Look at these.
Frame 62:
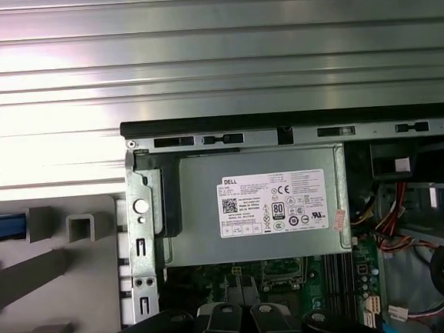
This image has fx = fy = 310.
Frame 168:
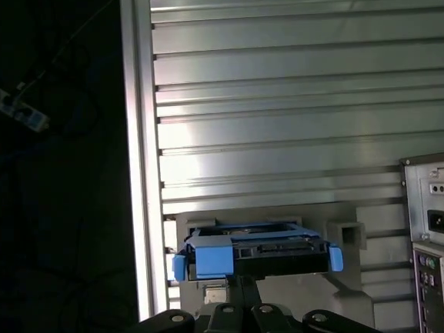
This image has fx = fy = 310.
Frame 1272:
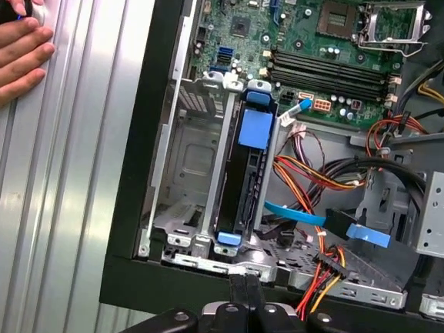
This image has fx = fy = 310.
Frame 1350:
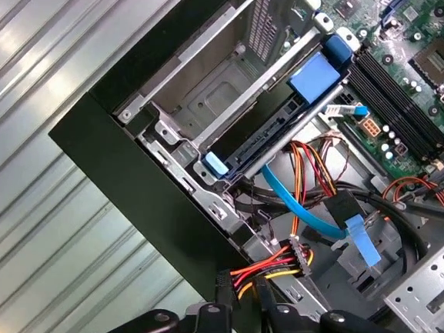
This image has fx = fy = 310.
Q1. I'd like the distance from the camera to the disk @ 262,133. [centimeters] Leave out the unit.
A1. 19.8

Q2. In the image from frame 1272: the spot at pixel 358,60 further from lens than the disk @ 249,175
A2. yes

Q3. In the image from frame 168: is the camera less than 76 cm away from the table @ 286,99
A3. yes

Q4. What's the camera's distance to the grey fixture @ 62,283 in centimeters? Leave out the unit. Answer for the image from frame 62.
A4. 35.7

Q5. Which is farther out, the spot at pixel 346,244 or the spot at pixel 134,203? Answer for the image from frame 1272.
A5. spot at pixel 346,244

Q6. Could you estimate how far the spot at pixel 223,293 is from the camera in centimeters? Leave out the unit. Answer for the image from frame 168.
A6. 33.8

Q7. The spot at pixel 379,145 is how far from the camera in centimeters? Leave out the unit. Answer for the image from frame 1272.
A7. 34.4

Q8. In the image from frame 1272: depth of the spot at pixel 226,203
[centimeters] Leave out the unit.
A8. 22.8

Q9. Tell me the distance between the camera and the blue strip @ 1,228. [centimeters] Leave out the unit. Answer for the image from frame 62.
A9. 28.9

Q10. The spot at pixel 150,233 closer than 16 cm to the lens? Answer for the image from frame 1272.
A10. no

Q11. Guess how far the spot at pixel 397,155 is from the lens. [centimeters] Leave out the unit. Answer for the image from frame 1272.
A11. 33.2

